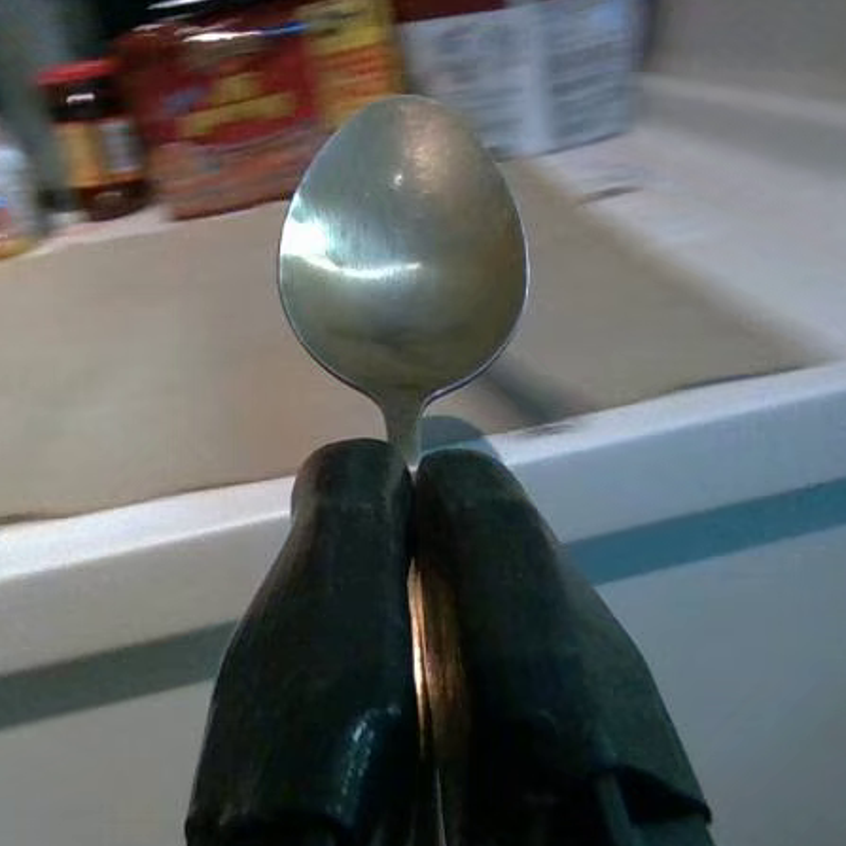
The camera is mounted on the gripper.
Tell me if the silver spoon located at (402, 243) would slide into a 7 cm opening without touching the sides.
Yes
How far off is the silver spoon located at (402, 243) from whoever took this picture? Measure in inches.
5.2 in
